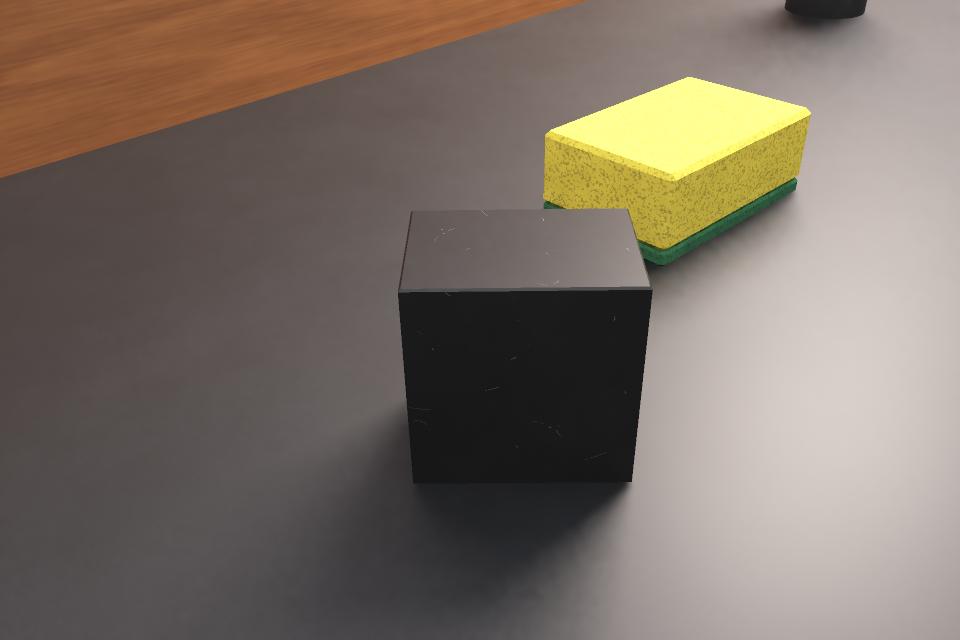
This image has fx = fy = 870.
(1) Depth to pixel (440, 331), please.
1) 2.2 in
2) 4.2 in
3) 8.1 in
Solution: 3)
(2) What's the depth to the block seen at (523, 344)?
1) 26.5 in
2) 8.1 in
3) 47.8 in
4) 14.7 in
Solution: 2)
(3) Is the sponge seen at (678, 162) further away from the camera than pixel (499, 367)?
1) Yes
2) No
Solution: 1)
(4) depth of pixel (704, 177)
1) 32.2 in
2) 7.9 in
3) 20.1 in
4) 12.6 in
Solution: 4)
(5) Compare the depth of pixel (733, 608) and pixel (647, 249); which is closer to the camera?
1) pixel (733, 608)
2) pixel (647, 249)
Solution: 1)
